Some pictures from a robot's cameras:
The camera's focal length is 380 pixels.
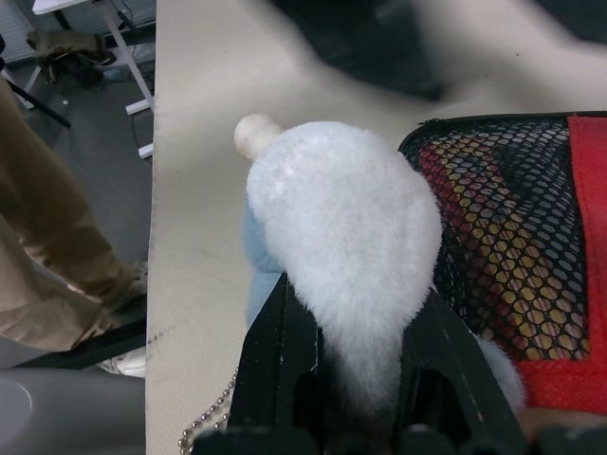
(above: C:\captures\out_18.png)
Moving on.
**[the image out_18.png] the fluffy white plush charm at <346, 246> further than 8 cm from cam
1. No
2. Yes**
1. No

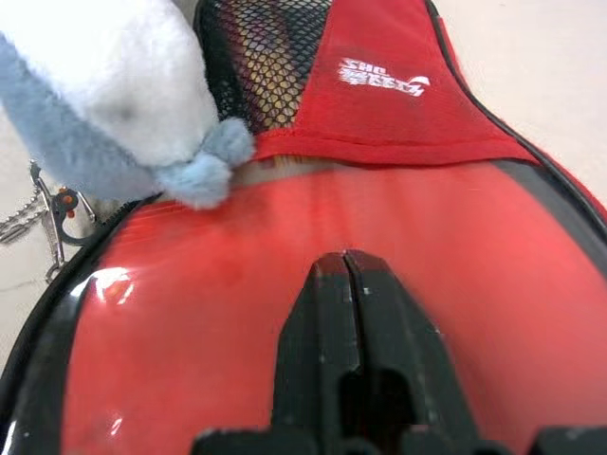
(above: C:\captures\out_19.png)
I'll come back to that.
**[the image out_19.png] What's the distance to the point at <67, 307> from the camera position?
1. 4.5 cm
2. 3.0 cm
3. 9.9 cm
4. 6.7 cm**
3. 9.9 cm

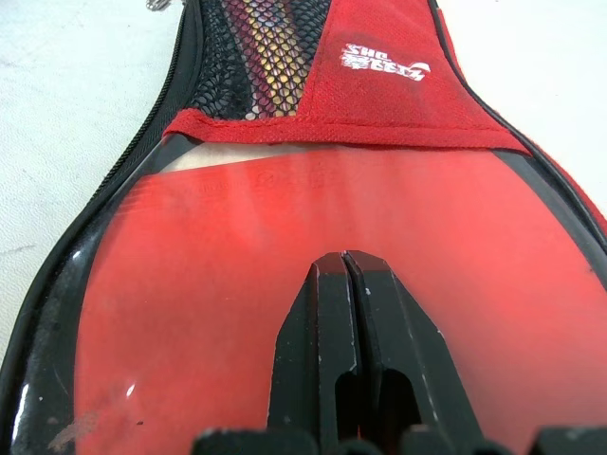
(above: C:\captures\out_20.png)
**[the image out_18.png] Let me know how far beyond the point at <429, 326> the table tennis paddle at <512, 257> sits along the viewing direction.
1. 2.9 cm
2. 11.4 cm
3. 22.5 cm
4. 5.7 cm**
4. 5.7 cm

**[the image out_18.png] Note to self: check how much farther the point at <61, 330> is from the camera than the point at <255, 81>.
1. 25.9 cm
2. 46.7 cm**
2. 46.7 cm

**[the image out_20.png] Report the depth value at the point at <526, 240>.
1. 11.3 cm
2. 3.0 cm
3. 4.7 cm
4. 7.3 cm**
1. 11.3 cm

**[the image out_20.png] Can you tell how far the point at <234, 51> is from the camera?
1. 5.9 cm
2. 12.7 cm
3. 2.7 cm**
2. 12.7 cm

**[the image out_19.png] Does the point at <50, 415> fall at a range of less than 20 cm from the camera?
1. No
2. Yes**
2. Yes

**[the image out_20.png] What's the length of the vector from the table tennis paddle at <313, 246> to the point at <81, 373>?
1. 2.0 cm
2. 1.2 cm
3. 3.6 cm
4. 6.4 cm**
4. 6.4 cm

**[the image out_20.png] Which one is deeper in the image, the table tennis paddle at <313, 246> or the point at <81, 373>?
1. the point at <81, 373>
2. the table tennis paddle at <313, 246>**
2. the table tennis paddle at <313, 246>

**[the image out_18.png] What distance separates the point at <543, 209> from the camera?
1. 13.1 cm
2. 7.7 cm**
1. 13.1 cm

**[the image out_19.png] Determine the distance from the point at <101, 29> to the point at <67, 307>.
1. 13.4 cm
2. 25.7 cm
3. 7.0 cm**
3. 7.0 cm

